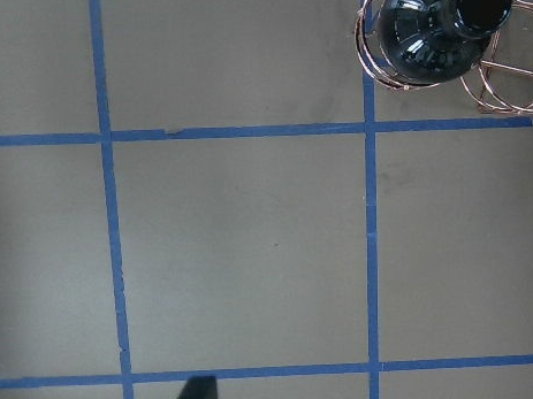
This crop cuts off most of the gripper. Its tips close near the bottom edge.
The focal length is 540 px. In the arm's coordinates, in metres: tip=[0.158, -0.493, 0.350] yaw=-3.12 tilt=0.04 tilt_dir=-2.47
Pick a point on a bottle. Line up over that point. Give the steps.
Bottle: at (441, 14)
Spot straight below the gripper: (338, 217)
Offset right in the picture ≈ 0.050 m
Offset up in the picture ≈ 0.137 m
Picture right, in the arm's axes = (cos(yaw), sin(yaw)) = (cos(-3.12), sin(-3.12)) = (-1.000, -0.022)
Picture up, in the arm's axes = (-sin(yaw), cos(yaw)) = (0.022, -1.000)
Move = offset right × picture right + offset up × picture up = 0.050 × (-1.000, -0.022) + 0.137 × (0.022, -1.000) = (-0.047, -0.138) m
New position = tip + move = (0.158, -0.493) + (-0.047, -0.138) = (0.111, -0.631) m
Length of the move = √((-0.047)² + (-0.138)²) = 0.146 m
Already lined up (within 0.02 m)? 0.146 ≥ 0.02, so no
